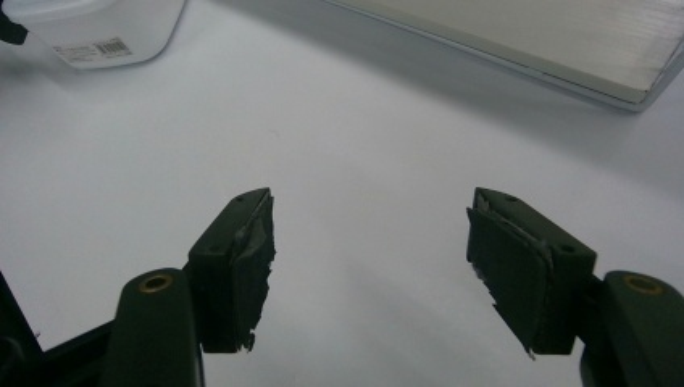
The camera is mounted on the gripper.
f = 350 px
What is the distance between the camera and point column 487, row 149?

0.203 meters.

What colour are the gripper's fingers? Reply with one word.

Black

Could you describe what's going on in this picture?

A gripper with two open jaws reaches over a plain, pale surface, with nothing held between its fingers. Part of a white plastic container with a barcode sticker shows at the top left, and the corner of a flat, pale, board-like or tray-like object is at the top right.

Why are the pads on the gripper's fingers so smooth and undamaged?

They aren't; their edges are ragged and torn.

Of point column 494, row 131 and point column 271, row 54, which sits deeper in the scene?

Point column 271, row 54.

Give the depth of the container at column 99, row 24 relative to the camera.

0.269 meters.

